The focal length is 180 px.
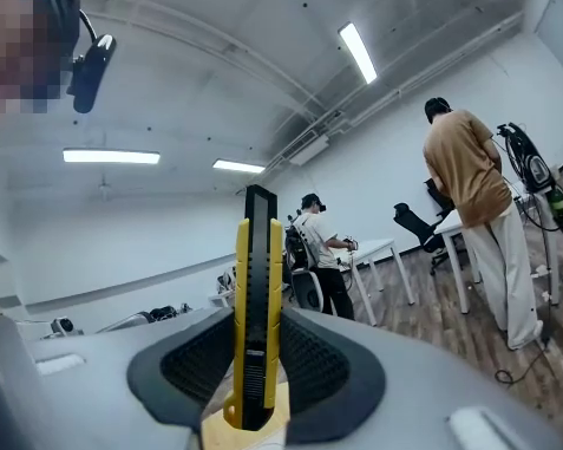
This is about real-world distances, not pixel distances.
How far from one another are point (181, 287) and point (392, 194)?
4.01 meters

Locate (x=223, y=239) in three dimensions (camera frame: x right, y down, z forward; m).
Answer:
(-1.221, 0.305, 3.619)

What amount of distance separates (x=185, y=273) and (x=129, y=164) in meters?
2.05

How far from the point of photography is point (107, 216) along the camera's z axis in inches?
80.11

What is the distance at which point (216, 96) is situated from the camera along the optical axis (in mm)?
1932

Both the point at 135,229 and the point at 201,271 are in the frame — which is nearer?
the point at 135,229

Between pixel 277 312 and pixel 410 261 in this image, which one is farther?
pixel 410 261

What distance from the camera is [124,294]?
1.97m

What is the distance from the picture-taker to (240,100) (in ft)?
7.19

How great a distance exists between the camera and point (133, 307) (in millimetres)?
2018

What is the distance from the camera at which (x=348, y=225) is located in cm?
344.4

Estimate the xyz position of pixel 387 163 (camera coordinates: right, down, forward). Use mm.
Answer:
(1875, -1052, 2826)

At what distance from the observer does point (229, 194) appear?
13.449 ft

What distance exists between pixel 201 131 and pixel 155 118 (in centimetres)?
73.4

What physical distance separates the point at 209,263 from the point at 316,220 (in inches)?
99.13

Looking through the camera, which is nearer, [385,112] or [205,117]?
[205,117]

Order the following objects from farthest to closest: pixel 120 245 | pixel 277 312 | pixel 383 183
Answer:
pixel 383 183
pixel 120 245
pixel 277 312

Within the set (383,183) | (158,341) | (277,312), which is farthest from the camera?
(383,183)

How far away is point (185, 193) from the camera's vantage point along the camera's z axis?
10.585 ft

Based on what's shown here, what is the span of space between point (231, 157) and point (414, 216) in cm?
323.7

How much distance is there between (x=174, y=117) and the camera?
1886 mm

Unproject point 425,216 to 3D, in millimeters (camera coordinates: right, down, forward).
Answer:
(2409, -123, 2591)

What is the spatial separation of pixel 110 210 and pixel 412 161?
5.01 meters
